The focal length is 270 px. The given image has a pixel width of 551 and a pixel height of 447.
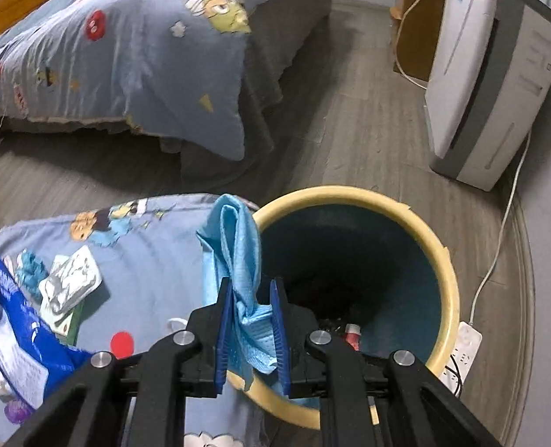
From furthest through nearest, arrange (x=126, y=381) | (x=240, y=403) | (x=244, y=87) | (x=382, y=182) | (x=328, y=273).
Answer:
(x=382, y=182) → (x=244, y=87) → (x=328, y=273) → (x=240, y=403) → (x=126, y=381)

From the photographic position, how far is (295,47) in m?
0.876

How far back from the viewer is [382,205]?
0.983 feet

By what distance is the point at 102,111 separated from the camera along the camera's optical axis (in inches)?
19.80

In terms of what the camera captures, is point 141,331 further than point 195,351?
Yes

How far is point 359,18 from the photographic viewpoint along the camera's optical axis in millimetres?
1597

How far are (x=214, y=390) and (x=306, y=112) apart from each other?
0.886m

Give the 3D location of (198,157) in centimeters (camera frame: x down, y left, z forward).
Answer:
(-15.5, 18.0, 60.4)

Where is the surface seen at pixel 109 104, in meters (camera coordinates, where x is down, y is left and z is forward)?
(-0.273, 0.371, 0.484)

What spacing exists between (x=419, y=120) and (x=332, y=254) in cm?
75.1

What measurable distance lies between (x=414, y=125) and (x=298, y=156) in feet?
1.501

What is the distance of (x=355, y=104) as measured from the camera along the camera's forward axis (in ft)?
2.835

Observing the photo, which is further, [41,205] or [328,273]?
[41,205]

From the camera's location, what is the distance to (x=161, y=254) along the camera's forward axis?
0.299m

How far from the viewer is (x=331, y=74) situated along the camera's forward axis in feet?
3.253

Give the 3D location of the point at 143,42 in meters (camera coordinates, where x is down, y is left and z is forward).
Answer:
(-0.327, 0.227, 0.360)

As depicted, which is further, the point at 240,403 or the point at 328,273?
the point at 328,273

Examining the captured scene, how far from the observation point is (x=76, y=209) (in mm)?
650

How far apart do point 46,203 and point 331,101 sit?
1065mm

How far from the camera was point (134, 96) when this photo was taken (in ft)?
1.414

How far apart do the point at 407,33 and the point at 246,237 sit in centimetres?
125.0

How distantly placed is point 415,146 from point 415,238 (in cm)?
59.6

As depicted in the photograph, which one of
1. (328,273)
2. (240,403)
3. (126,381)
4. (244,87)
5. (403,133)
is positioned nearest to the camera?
(126,381)
